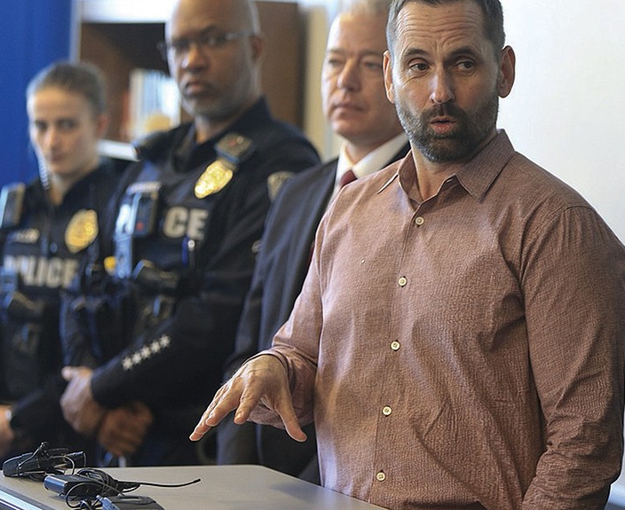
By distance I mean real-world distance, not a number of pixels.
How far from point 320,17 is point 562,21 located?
1.85 meters

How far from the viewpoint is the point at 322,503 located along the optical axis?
2.70 m

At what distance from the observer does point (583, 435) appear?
105 inches

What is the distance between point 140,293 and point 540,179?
7.86ft

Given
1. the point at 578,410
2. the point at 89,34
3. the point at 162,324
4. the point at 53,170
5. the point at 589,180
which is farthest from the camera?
the point at 89,34

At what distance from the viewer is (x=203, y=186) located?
16.3 feet

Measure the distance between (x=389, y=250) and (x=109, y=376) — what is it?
6.88 ft

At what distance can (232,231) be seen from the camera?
4857 millimetres

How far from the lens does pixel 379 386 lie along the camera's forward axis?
2.94m

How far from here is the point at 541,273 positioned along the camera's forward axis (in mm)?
2737

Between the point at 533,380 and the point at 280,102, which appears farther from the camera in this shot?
the point at 280,102

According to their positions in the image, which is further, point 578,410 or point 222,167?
point 222,167

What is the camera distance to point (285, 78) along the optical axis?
5.88m

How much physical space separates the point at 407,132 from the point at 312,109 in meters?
2.88

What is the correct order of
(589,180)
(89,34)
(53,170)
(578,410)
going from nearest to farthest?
(578,410)
(589,180)
(53,170)
(89,34)

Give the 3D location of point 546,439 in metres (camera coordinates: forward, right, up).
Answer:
(2.82, 0.32, -0.25)

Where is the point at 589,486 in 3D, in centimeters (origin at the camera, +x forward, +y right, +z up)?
(268, 36, -30)

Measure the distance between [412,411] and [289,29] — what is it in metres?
3.09

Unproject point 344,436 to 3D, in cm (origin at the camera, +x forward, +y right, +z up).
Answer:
(301, 5, -26)

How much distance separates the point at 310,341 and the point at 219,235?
1703 mm

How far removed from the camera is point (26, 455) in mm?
2919

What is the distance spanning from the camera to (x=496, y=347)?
281 cm
